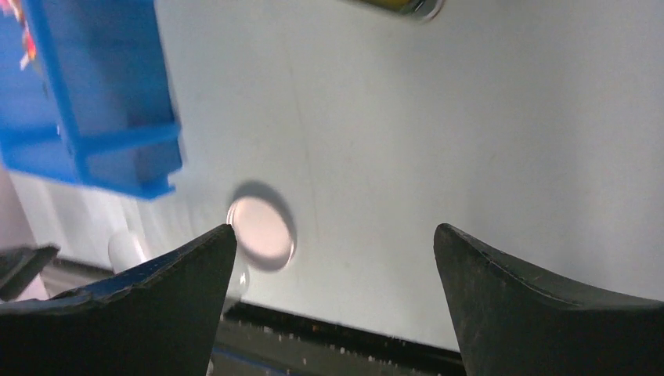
> Need depth of point <474, 83> from the camera. Use mm. No need to be exact. Return JSON.
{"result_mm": 227}
> Need depth of point <359, 43> from the camera. Use mm. No need to be exact. Return JSON.
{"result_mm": 255}
> Need depth of point <405, 211> from the camera. Use mm. No need to be exact. Return JSON.
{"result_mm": 278}
> Need depth of point <231, 329> from the camera. Use mm. No need to be exact. Return JSON.
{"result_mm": 442}
> Need depth of point <490, 19> from the camera. Use mm. No need to be exact. Return JSON.
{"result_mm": 212}
> Need depth of point <344, 255> from the camera. Use mm. No need to be exact. Return JSON.
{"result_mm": 322}
